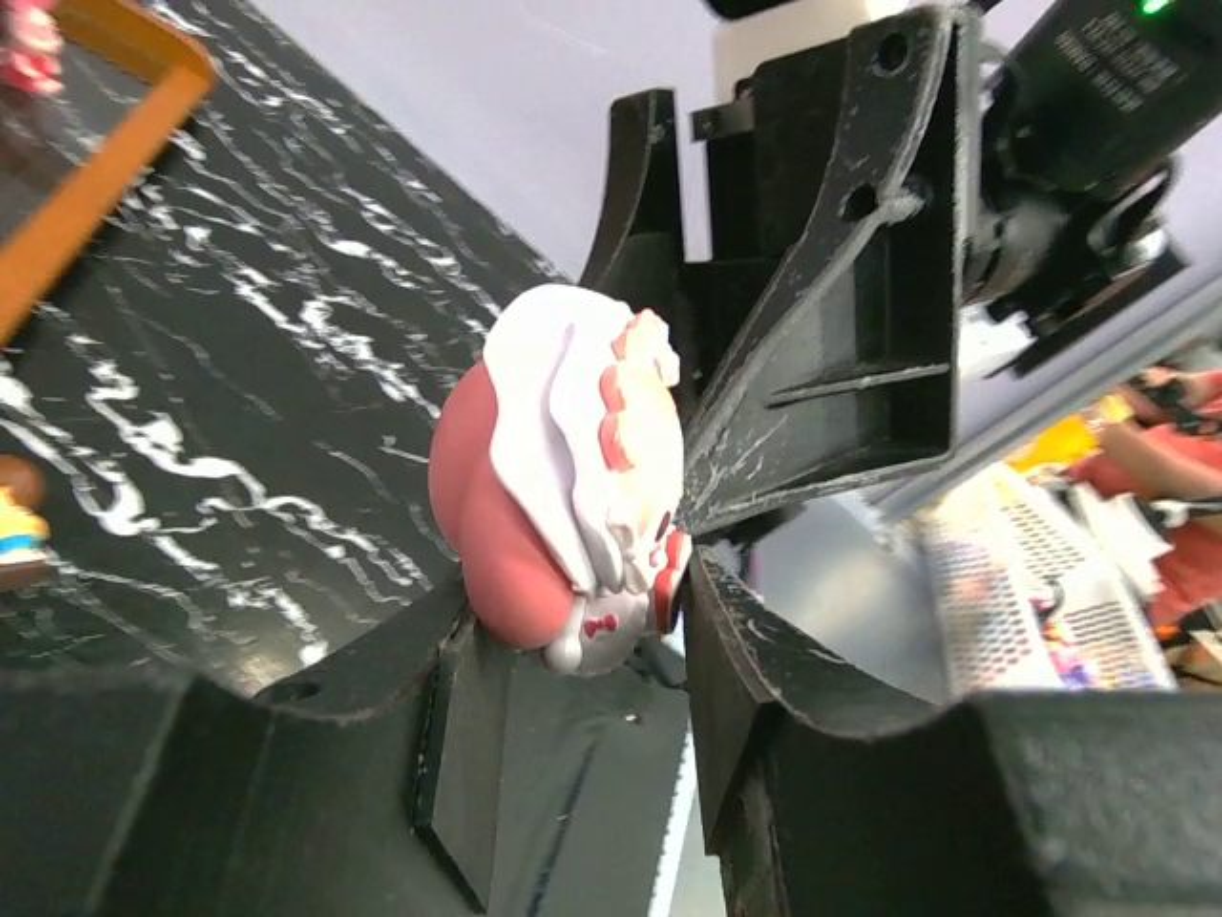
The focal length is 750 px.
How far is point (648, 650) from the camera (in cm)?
45.0
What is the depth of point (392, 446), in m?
0.434
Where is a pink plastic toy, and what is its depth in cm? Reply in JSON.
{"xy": [558, 440], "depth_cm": 9.5}
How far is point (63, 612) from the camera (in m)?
0.283
